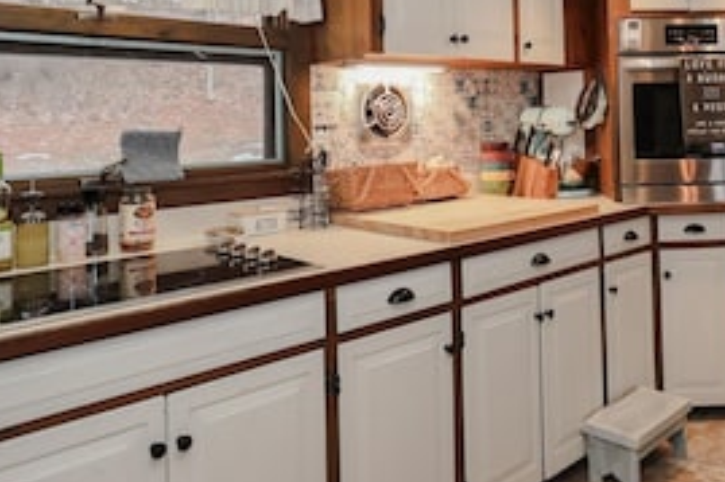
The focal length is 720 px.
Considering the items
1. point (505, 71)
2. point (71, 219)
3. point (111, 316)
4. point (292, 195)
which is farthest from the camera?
point (505, 71)

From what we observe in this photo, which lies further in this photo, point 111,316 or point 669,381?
point 669,381

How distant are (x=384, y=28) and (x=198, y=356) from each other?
48.8 inches

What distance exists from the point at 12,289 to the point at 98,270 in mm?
203

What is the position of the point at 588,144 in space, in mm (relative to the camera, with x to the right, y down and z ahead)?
(1018, -431, 3092)

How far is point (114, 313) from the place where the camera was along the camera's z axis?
1.66 meters

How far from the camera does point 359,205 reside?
2.67 meters

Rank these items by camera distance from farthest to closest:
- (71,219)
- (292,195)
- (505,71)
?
(505,71), (292,195), (71,219)

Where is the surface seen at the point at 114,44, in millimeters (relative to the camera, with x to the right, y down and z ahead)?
(-720, -611, 2327)

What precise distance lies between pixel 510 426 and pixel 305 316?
34.4 inches

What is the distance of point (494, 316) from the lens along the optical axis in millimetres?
2310

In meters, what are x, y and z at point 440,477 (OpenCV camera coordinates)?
(0.25, 0.67, 2.23)

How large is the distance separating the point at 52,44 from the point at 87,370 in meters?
1.07

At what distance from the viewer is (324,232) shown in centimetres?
255

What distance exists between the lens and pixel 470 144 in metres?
3.14

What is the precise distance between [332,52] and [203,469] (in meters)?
1.40

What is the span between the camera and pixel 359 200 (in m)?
2.67

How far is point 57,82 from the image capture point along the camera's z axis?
2284 millimetres

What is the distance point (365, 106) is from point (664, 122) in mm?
1298

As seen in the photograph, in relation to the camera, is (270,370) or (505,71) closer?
(270,370)

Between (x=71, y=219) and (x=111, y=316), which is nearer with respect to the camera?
(x=111, y=316)

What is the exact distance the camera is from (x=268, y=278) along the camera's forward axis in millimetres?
1874

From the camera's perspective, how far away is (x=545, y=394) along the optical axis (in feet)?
8.17
